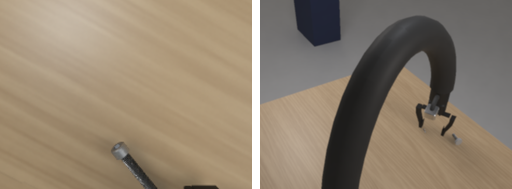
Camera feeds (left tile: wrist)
point (163,41) / the bolt @ (133,165) distance - 36 mm
the bolt @ (133,165) z-depth - 123 mm
point (101,58) → point (160,13) length - 20 mm
depth reading for point (247,47) - 124 mm
point (247,47) → point (74,126) length - 53 mm
point (160,13) observed depth - 118 mm
point (74,126) depth value - 122 mm
point (163,41) camera distance - 120 mm
